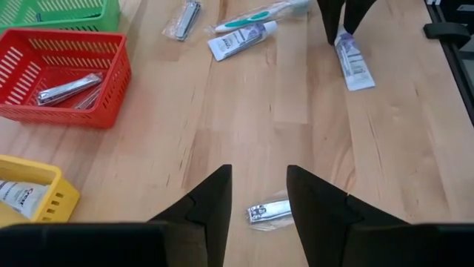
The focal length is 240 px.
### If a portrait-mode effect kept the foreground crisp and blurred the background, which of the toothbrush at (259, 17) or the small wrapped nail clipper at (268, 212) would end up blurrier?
the toothbrush

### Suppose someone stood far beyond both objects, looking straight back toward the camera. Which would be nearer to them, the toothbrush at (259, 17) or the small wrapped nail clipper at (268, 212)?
the toothbrush

